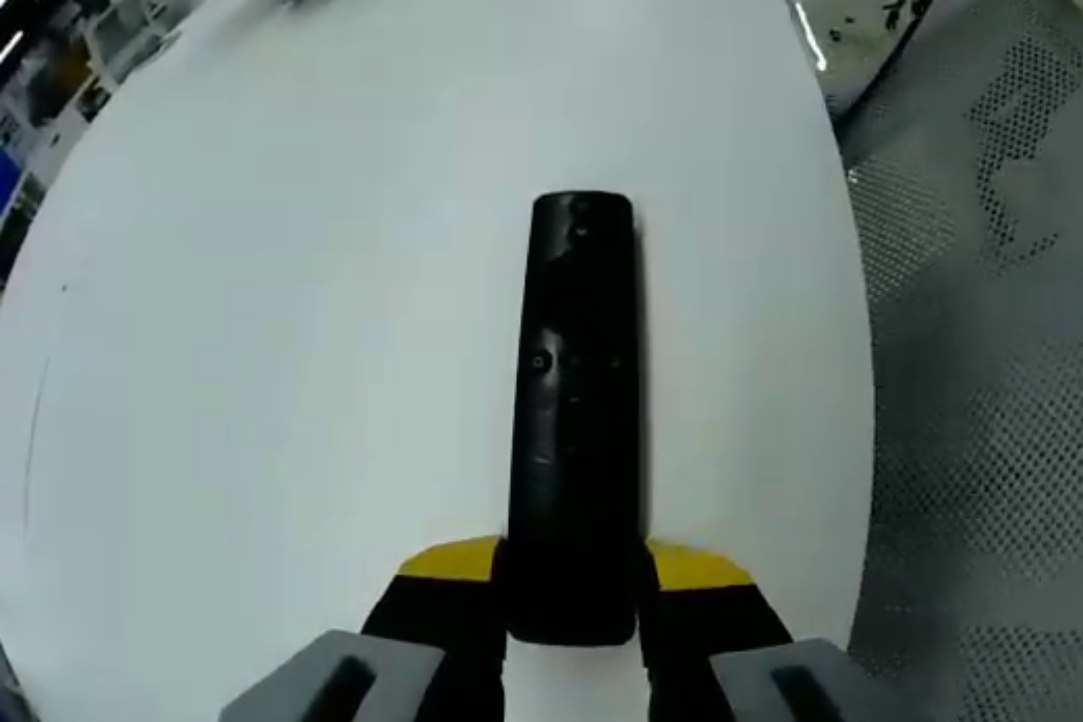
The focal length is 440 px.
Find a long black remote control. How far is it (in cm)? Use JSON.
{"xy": [569, 557], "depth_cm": 10.2}
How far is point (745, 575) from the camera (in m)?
0.08
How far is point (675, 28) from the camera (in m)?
0.23
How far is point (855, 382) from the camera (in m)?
0.14
